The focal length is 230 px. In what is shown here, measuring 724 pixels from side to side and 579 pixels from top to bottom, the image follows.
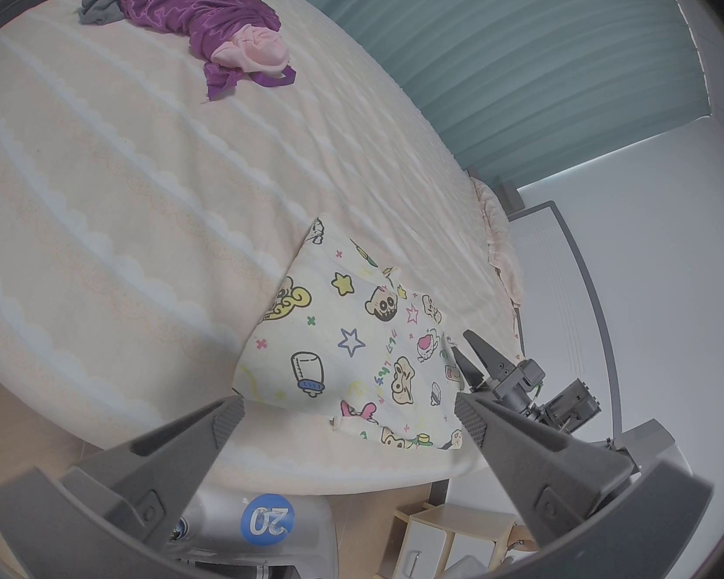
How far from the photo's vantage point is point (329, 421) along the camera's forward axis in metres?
0.194

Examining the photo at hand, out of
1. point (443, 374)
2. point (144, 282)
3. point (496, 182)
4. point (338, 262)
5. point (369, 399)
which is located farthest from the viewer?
point (496, 182)

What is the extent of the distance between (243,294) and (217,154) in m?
0.147

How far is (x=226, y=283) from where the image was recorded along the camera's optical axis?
161 mm

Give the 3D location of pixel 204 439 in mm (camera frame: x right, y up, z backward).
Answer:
(-54, -53, -58)

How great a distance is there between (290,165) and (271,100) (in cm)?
13.0

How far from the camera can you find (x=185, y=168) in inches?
5.93

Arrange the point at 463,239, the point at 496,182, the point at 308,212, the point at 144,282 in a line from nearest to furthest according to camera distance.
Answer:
the point at 144,282, the point at 308,212, the point at 463,239, the point at 496,182

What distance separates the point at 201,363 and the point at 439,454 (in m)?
0.369

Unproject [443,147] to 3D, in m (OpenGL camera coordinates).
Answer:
(0.444, 0.754, -1.050)

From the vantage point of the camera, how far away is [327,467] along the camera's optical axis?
7.08 inches

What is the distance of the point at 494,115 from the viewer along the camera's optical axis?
3.680 feet

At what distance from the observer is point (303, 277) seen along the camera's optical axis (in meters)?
0.174

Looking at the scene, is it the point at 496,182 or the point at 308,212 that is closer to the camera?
the point at 308,212

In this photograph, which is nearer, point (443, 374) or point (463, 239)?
point (443, 374)

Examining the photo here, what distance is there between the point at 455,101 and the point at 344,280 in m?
1.613

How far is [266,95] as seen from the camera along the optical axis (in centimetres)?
24.4

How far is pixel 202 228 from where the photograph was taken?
0.155 metres

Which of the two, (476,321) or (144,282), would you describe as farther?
(476,321)

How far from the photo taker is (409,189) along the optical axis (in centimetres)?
47.5

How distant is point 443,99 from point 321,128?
1376 mm

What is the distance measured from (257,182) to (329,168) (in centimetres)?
12.4

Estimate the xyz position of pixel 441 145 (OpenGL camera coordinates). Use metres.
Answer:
(0.417, 0.734, -1.013)
